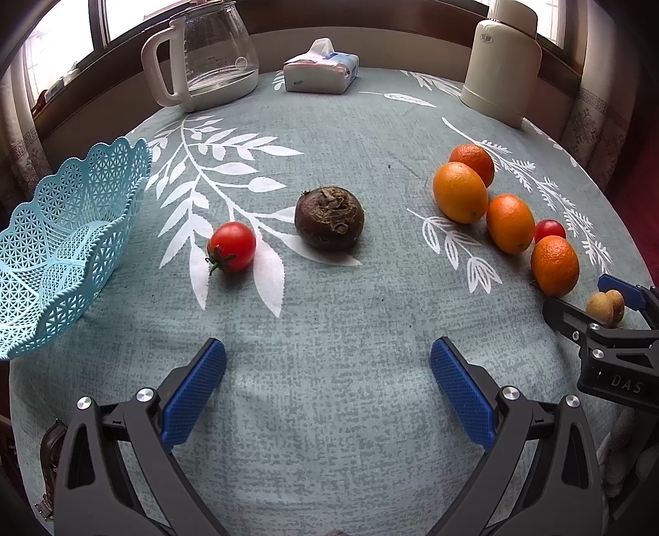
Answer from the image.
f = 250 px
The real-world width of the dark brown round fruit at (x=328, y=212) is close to 3.8 centimeters.
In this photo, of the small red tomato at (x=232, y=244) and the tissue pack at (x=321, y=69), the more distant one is the tissue pack.
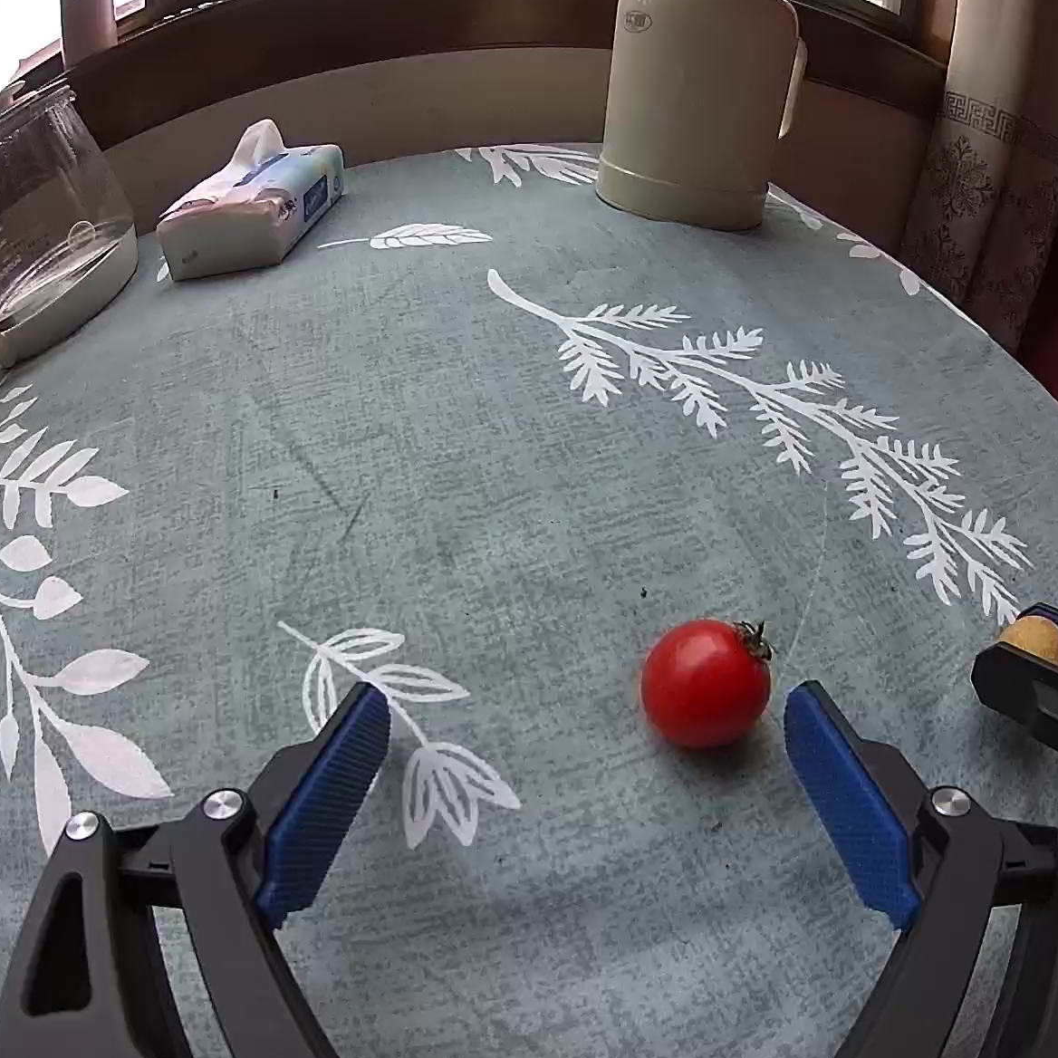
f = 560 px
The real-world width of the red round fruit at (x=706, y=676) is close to 2.8 centimeters.
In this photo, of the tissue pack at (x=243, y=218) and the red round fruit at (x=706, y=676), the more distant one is the tissue pack.
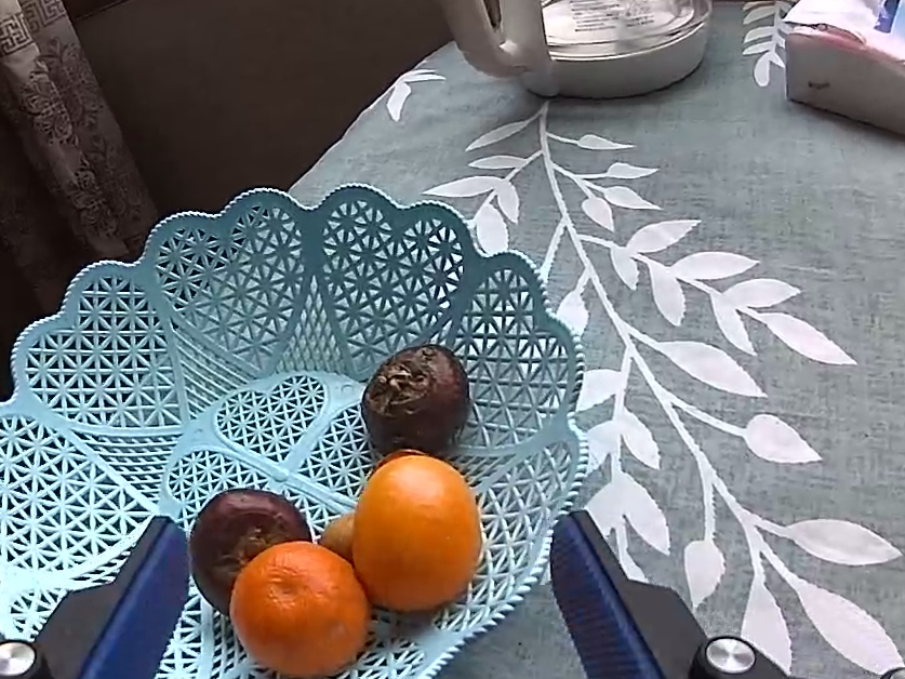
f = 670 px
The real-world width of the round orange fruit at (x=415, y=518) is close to 3.5 centimeters.
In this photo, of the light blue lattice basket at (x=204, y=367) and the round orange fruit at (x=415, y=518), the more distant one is the light blue lattice basket.
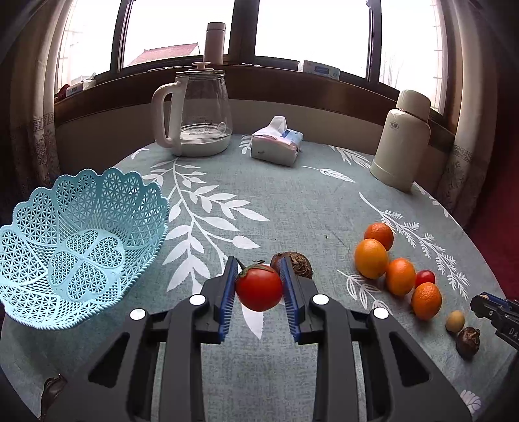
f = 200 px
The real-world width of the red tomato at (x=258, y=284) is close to 2.3 centimeters.
